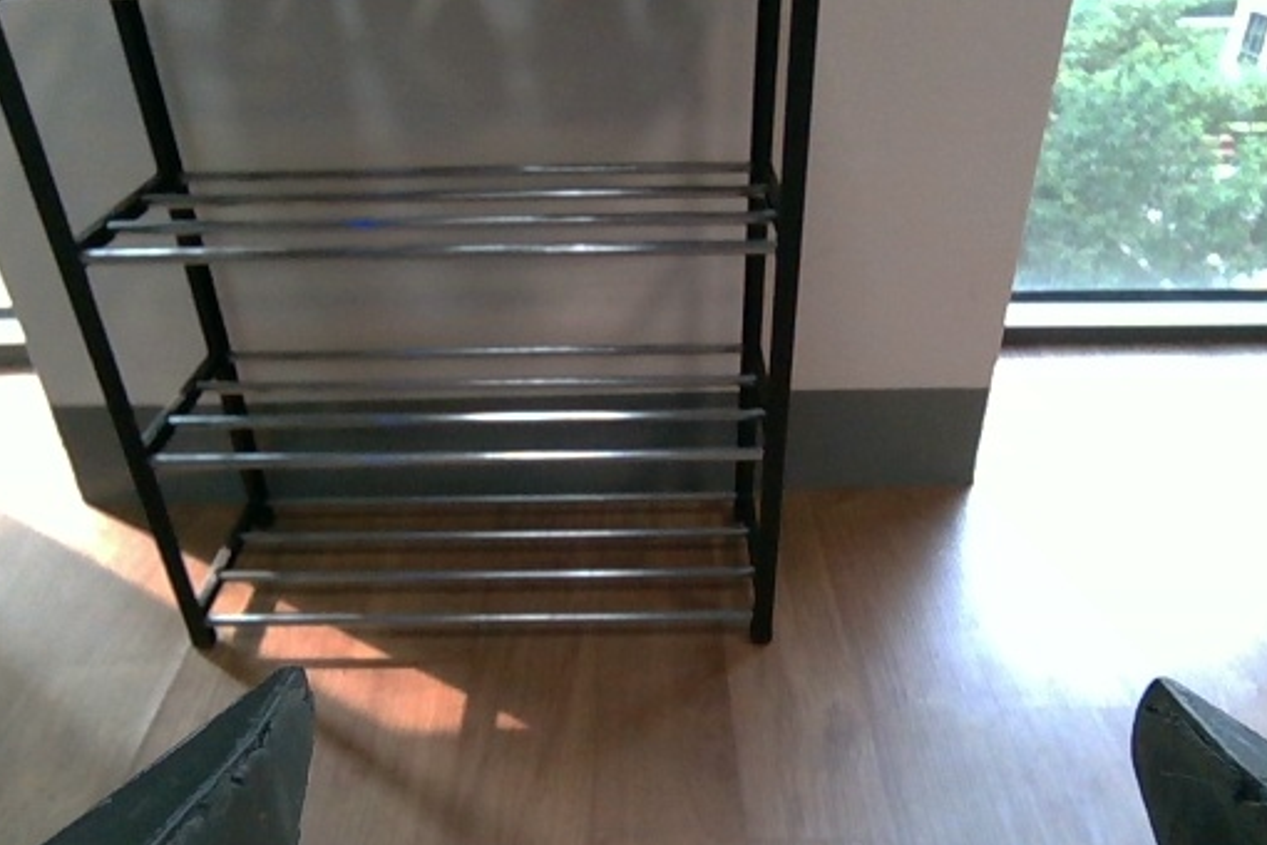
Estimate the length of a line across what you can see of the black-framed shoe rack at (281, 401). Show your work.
Real span ≈ 50.6 cm
Opposite edges: (55, 259), (798, 259)
Span in pixels = 798 − 55 = 743 px
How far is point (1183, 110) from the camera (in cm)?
121.7
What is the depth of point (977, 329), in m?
0.94
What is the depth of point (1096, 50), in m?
1.17
